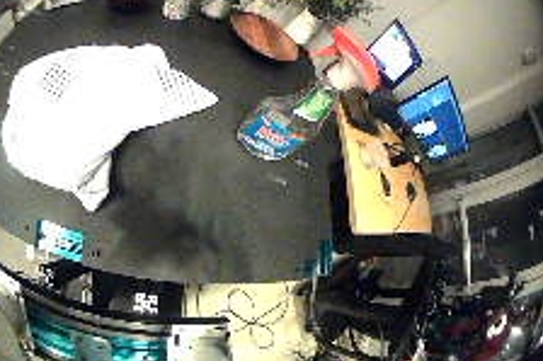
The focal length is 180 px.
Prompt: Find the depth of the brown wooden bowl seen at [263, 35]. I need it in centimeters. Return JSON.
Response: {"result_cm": 51}

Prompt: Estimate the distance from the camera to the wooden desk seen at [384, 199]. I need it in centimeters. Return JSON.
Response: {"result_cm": 68}

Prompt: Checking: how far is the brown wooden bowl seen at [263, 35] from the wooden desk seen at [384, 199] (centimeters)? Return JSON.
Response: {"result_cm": 79}

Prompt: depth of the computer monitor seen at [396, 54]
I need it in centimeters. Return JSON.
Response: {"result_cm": 57}

